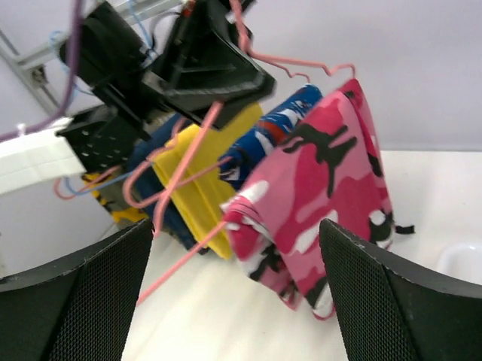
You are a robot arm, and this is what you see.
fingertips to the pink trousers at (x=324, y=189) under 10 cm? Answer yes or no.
No

